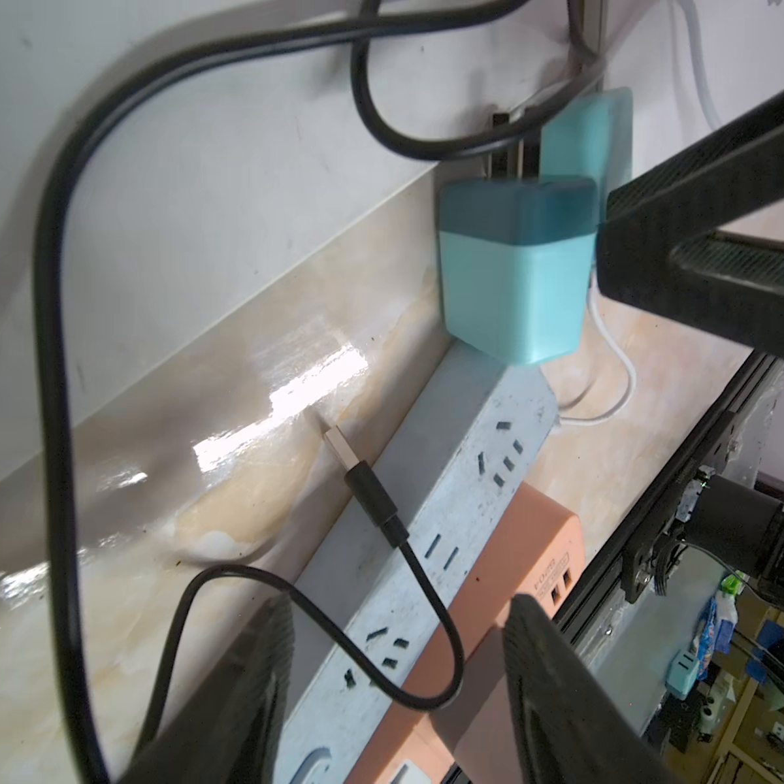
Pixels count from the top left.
the orange power strip near (528, 536) along-axis distance ahead of gripper - 7.9 centimeters
lateral correction for the orange power strip near (528, 536) - 5.8 centimeters to the right
